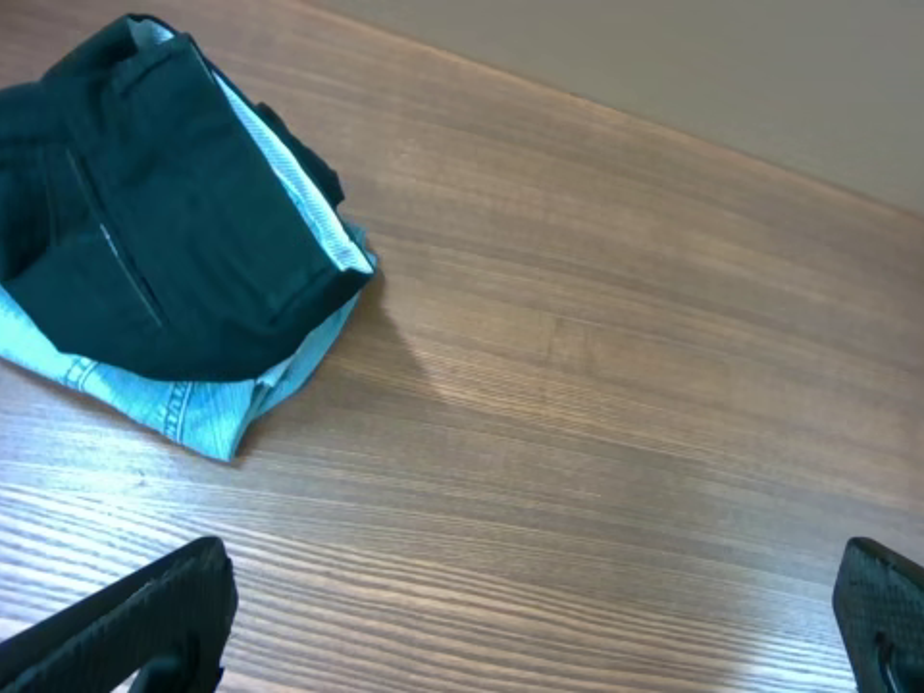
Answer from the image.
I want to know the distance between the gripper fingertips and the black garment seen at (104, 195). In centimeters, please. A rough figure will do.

37 cm

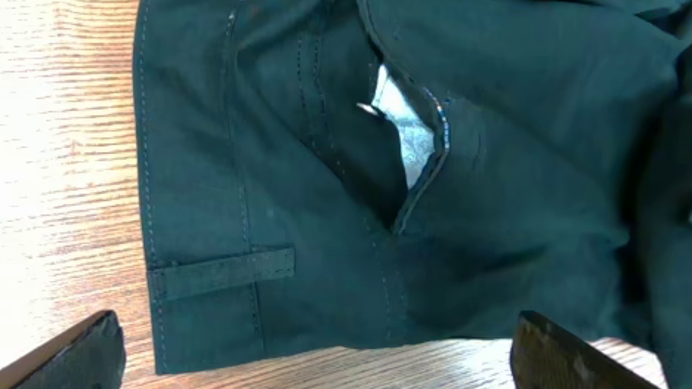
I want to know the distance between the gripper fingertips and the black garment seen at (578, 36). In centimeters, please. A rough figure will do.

23 cm

